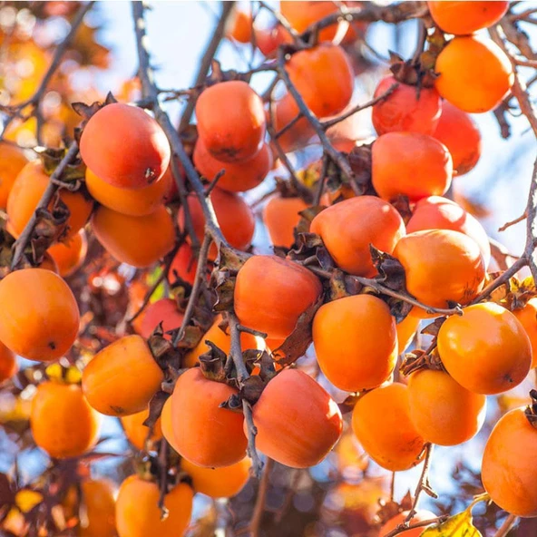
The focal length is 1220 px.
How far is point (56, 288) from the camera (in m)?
0.970
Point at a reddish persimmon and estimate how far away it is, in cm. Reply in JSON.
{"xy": [203, 413], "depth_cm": 85.3}
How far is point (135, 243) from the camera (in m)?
1.101
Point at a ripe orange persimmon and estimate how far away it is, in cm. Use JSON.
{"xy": [356, 342], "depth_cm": 84.7}
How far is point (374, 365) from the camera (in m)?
0.859
